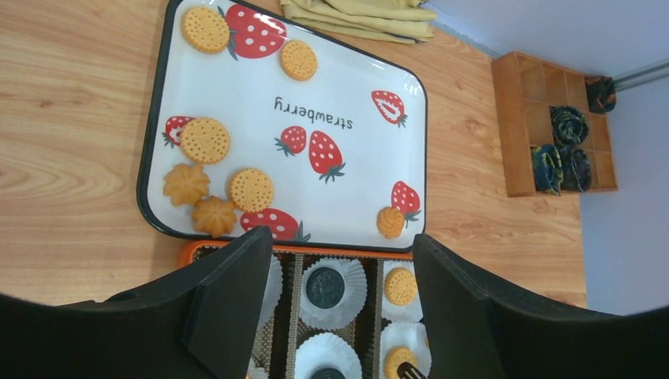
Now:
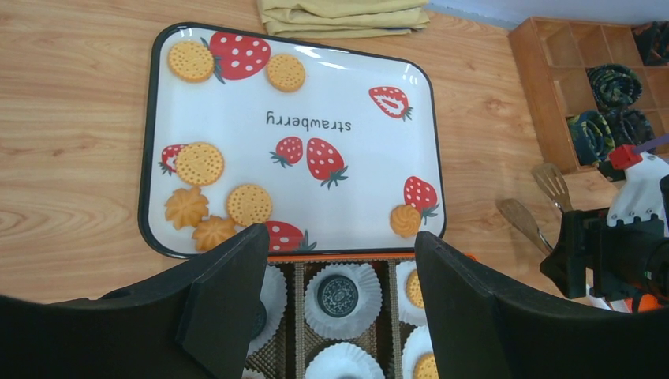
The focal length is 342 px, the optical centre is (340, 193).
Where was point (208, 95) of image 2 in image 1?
[219, 69]
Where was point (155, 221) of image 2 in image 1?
[152, 195]
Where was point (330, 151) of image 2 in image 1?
[331, 147]
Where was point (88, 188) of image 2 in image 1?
[79, 149]
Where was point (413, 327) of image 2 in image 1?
[389, 322]
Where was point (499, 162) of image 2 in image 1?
[471, 177]
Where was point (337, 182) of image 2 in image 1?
[334, 178]
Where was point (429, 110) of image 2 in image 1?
[422, 121]
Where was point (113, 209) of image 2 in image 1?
[106, 176]
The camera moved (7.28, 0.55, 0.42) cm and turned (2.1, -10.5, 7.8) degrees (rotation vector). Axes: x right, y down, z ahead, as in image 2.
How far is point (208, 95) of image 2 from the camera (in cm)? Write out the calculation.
In image 1: (219, 69)
Lens distortion: small
Corrected for the turn = (219, 69) rotated by (-2.1, 10.5, -7.8) degrees = (273, 101)
Disparity in x = 273 − 208 = 65 px
Pixels from centre = 273 − 340 = -67 px
Depth = (focal length × move right − pixels from centre × move ahead) ÷ disparity = (342 × 7.28 − (-67) × 0.42) ÷ 65 = (2489.76 − (-28.14)) ÷ 65 = 2517.9 ÷ 65 = 38.7 cm
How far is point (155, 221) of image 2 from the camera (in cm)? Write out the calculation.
In image 1: (152, 195)
Lens distortion: small
Corrected for the turn = (152, 195) rotated by (-2.1, 10.5, -7.8) degrees = (229, 226)
Disparity in x = 229 − 155 = 74 px
Pixels from centre = 229 − 340 = -111 px
Depth = (focal length × move right − pixels from centre × move ahead) ÷ disparity = (342 × 7.28 − (-111) × 0.42) ÷ 74 = (2489.76 − (-46.62)) ÷ 74 = 2536.38 ÷ 74 = 34.3 cm
